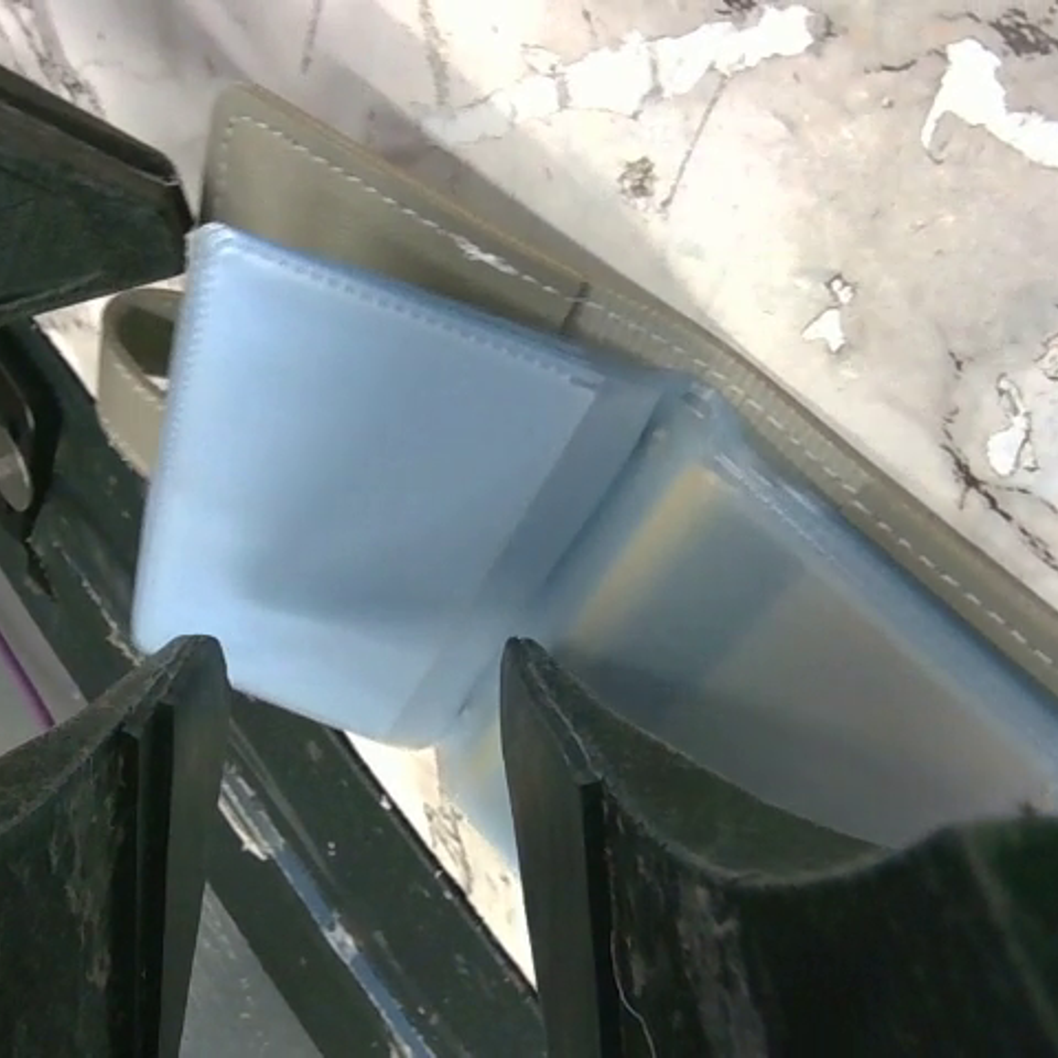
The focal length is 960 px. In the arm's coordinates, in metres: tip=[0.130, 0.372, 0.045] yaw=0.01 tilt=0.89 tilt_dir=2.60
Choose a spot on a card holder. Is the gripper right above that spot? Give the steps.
Card holder: at (397, 439)
Spot straight below the gripper: (371, 649)
Error right in the image: about 0.009 m
Error up in the image: about 0.038 m
Image right, in the arm's axes = (cos(yaw), sin(yaw)) = (cos(0.01), sin(0.01)) = (1.000, 0.010)
Image up, in the arm's axes = (-sin(yaw), cos(yaw)) = (-0.010, 1.000)
Move = error right * image right + error up * image up = 0.009 * (1.000, 0.010) + 0.038 * (-0.010, 1.000) = (0.009, 0.038) m
New position = tip + move = (0.130, 0.372) + (0.009, 0.038) = (0.139, 0.410) m
Distance to move = sqrt(0.009^2 + 0.038^2) = 0.039 m
Lined up (within 0.02 m)? 0.039 >= 0.02, so no
